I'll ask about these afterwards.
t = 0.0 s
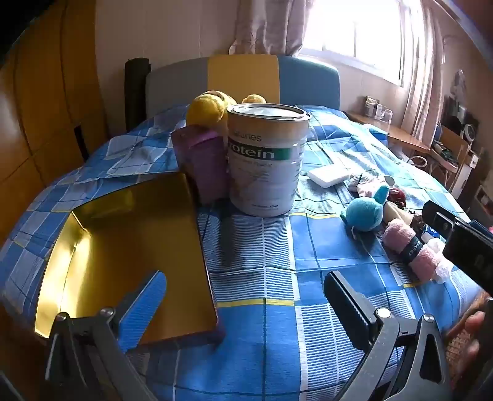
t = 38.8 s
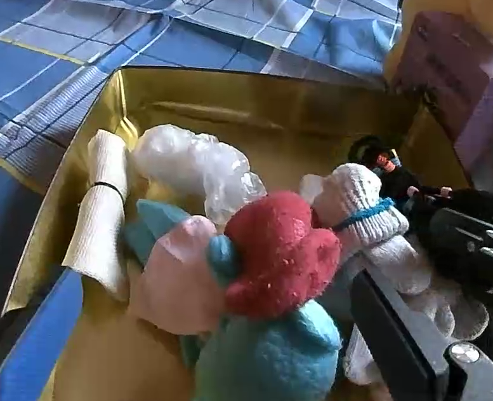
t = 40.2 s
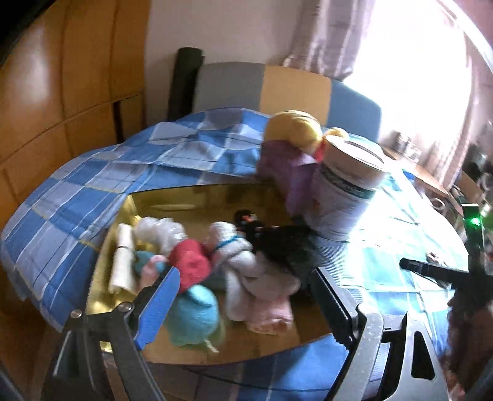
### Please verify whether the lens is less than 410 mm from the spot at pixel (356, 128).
no

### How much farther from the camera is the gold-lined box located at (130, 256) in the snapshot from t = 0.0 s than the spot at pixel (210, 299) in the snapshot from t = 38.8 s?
67 mm

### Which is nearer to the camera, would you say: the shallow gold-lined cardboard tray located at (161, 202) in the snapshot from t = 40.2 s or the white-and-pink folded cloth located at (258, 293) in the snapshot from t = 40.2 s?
the white-and-pink folded cloth

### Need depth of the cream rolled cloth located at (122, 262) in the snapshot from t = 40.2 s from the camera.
210 mm

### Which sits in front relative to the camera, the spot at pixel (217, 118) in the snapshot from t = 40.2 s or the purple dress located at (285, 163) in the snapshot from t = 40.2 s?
the purple dress located at (285, 163) in the snapshot from t = 40.2 s

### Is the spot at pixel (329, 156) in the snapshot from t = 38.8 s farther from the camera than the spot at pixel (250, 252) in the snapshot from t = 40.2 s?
yes

